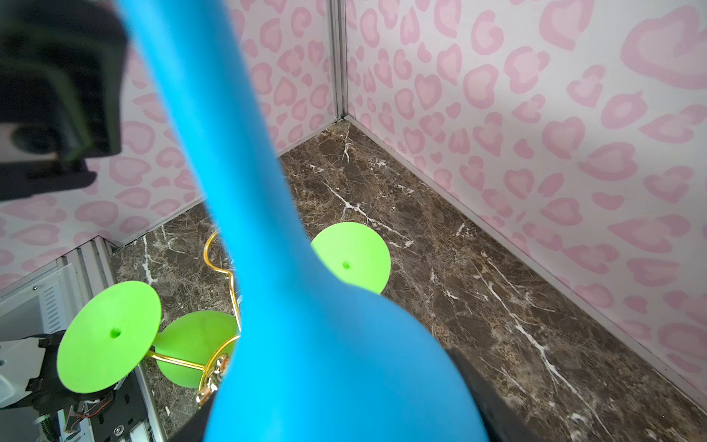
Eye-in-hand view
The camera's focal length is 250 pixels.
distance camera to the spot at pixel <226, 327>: 29.9 cm
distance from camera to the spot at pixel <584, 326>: 47.2 cm
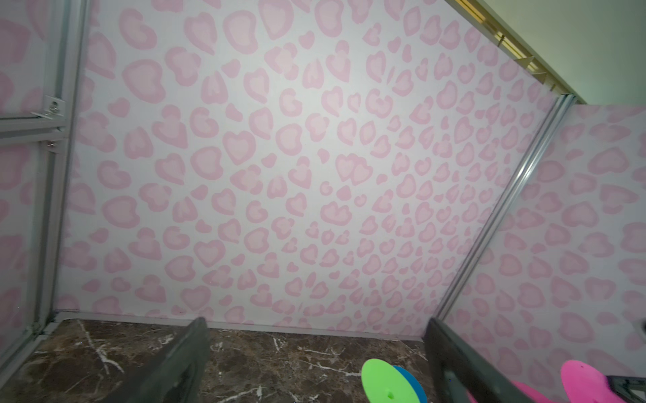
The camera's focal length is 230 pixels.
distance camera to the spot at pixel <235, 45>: 46.2 cm
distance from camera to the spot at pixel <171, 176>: 50.0 cm
